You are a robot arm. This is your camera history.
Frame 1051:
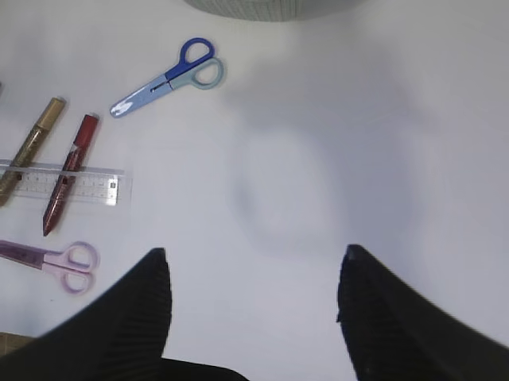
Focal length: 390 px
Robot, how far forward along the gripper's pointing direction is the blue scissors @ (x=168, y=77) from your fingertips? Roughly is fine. 12 inches
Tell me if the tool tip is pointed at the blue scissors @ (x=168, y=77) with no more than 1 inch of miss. no
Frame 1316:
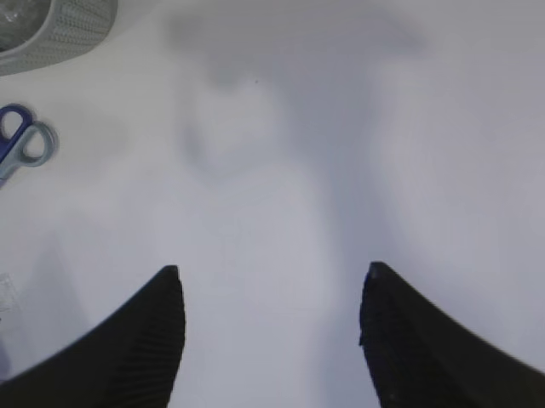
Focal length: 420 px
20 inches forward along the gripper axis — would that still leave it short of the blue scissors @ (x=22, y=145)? no
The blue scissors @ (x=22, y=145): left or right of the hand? left
